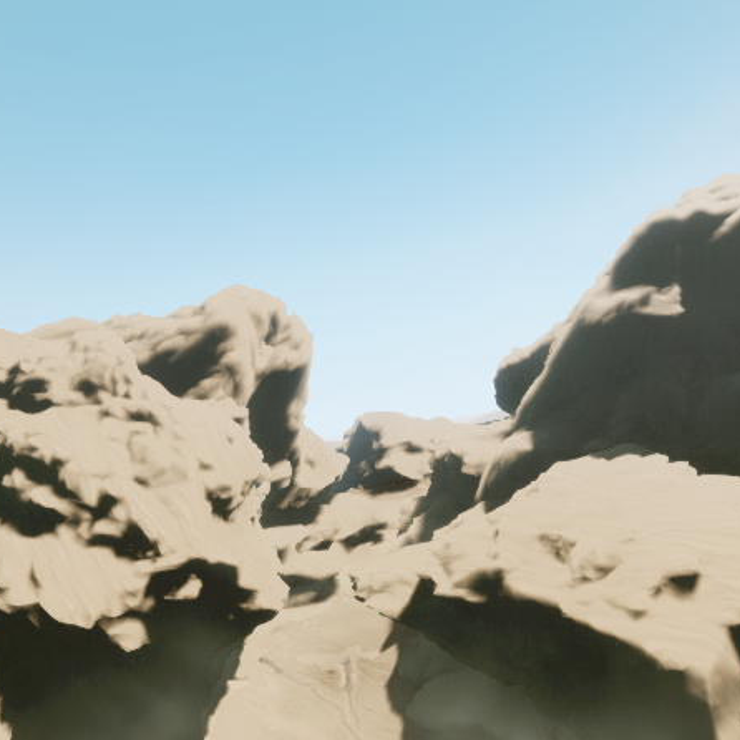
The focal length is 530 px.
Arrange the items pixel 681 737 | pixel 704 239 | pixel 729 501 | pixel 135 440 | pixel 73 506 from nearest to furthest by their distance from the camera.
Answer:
pixel 681 737
pixel 729 501
pixel 73 506
pixel 135 440
pixel 704 239

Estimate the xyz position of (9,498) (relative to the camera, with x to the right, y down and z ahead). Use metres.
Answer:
(-30.78, 11.04, 45.73)

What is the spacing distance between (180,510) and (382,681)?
1267 inches

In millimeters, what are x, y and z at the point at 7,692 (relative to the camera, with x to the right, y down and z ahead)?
(-23885, 21321, 35347)

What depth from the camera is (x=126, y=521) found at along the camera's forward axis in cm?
4466

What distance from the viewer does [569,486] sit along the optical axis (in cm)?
4882

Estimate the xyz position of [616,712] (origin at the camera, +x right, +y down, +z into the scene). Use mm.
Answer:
(14351, 19987, 30760)

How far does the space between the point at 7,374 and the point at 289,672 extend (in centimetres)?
4629

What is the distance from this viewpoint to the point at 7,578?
38930mm

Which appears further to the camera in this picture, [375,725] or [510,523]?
[375,725]

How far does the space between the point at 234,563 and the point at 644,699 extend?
28.8m

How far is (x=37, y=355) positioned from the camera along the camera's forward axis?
5837 cm

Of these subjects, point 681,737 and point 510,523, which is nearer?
point 681,737

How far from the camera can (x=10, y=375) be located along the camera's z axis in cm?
5640

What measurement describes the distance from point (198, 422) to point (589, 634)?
39.7 meters

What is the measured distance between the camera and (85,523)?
44265mm

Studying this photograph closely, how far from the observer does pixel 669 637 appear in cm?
3088

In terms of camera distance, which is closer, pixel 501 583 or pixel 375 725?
pixel 501 583

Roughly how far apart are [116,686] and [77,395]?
28.7 metres

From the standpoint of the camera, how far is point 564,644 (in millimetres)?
35306

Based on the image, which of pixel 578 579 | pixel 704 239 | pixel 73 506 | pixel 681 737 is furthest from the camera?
pixel 704 239

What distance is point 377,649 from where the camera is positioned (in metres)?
64.7

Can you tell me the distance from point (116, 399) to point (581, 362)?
184 ft
